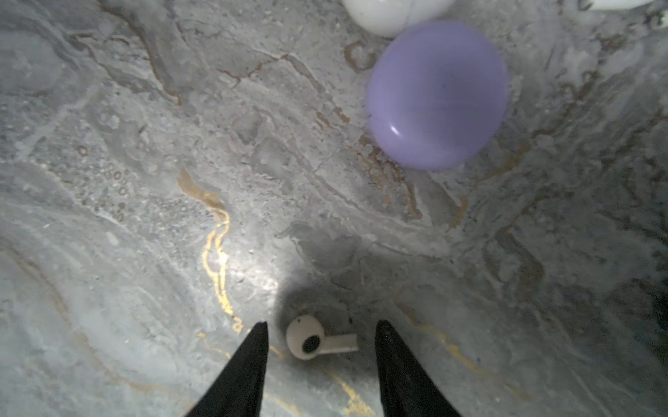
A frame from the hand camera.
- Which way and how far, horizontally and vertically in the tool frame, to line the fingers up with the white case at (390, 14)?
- The alignment correction needed for the white case at (390, 14) in the gripper frame is 2.6 centimeters right and 10.6 centimeters up.
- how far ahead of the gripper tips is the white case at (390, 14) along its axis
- Roughly 3.9 centimeters ahead of the tips.
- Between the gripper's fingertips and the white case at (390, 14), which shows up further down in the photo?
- In the photo, the gripper's fingertips appear further down.
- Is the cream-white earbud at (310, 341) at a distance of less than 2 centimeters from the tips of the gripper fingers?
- Yep
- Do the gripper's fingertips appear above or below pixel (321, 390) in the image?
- In the image, the gripper's fingertips are above pixel (321, 390).
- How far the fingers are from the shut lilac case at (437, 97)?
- Around 9.4 centimeters to the shut lilac case at (437, 97).
